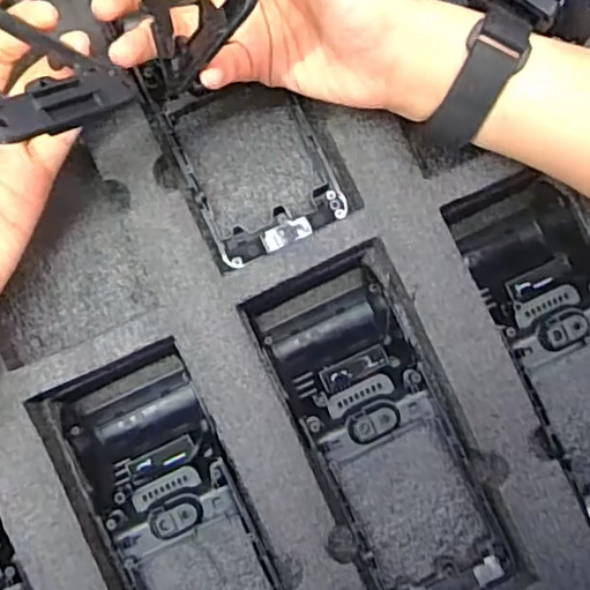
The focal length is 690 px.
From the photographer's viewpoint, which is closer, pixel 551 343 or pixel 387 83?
pixel 387 83

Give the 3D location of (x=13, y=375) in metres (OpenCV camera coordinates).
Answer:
(-0.140, 0.040, 0.343)

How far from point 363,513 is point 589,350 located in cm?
15.2

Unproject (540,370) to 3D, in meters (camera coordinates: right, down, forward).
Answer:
(0.134, 0.041, 0.378)

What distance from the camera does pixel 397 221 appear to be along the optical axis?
357 mm

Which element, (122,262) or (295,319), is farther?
(295,319)

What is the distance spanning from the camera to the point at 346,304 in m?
0.421

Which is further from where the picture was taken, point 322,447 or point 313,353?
point 313,353

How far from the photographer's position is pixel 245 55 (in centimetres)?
33.0

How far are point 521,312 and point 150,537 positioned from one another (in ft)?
0.770

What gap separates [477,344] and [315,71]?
15.8 centimetres

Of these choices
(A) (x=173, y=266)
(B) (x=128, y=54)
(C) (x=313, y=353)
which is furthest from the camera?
(C) (x=313, y=353)

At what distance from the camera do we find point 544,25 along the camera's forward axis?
31.2 cm

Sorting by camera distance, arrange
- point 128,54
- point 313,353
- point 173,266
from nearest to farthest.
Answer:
point 128,54
point 173,266
point 313,353

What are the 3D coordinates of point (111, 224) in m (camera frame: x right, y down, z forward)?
(-0.099, -0.038, 0.373)

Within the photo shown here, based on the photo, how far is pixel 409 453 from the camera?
0.374m

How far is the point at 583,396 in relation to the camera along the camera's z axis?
1.246 ft

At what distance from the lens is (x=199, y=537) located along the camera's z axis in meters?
0.364

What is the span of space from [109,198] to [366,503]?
215 mm

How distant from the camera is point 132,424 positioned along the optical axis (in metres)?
0.410

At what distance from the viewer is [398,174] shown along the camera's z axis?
359mm

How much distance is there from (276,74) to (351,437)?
190 millimetres

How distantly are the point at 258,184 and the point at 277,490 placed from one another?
0.531ft
